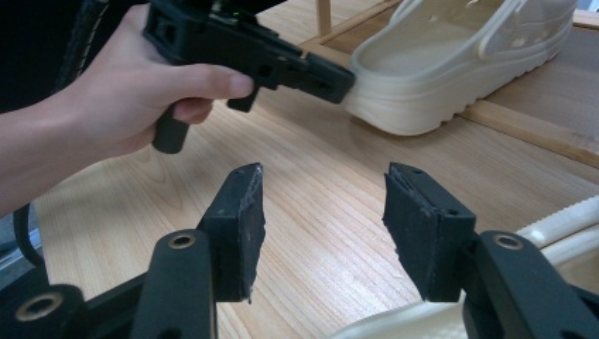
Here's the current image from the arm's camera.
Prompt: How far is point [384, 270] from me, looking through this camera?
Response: The depth is 19 centimeters.

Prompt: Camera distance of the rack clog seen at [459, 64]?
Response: Roughly 23 centimeters from the viewpoint.

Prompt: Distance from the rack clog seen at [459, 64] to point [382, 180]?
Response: My estimate is 10 centimeters.

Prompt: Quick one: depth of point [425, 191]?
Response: Point [425, 191] sits about 8 centimeters away.

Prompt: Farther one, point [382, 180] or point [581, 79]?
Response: My answer is point [581, 79].

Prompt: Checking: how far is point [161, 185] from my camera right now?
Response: About 27 centimeters.

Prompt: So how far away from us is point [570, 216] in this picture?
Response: Looks like 10 centimeters.

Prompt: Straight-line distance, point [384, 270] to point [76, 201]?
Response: Around 26 centimeters.

